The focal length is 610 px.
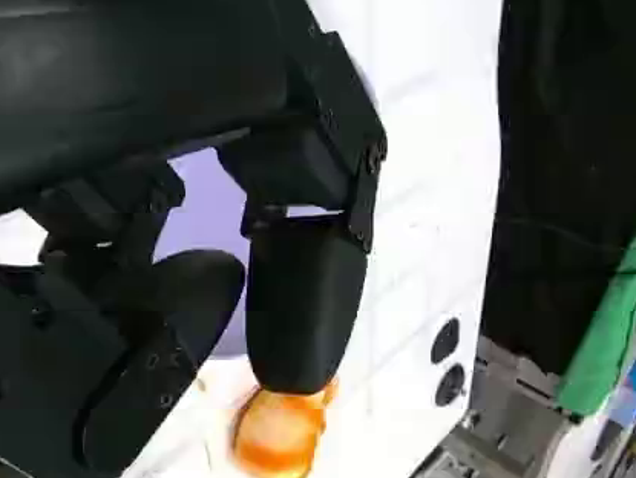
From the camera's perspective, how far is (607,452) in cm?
136.8

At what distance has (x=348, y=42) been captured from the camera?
38.7 centimetres

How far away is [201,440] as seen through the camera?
16.08 inches

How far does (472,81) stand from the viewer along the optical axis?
51.9 cm

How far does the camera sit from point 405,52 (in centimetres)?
43.5

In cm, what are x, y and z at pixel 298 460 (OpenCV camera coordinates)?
(-1.5, 16.1, 43.0)

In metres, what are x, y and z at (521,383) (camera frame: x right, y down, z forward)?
(0.345, 0.247, 1.026)

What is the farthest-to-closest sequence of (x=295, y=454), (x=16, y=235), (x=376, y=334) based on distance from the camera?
1. (x=376, y=334)
2. (x=295, y=454)
3. (x=16, y=235)

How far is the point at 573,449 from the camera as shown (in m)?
1.110

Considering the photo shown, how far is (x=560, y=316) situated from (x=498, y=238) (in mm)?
155

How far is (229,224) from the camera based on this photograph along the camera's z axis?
1.172 ft

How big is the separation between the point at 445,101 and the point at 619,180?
1.481ft

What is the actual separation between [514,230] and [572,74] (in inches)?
9.88

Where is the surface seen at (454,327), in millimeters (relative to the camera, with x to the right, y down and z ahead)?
(148, 97, 663)

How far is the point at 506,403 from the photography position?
215.3 cm

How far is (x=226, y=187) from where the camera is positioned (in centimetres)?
34.7

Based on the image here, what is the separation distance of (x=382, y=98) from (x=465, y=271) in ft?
0.873

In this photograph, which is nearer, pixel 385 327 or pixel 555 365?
pixel 385 327

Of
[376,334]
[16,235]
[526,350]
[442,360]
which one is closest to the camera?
[16,235]

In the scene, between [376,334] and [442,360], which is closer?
[376,334]

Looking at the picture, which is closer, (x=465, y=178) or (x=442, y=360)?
(x=465, y=178)

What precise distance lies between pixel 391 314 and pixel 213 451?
20.7 centimetres

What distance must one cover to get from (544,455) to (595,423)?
0.634 ft
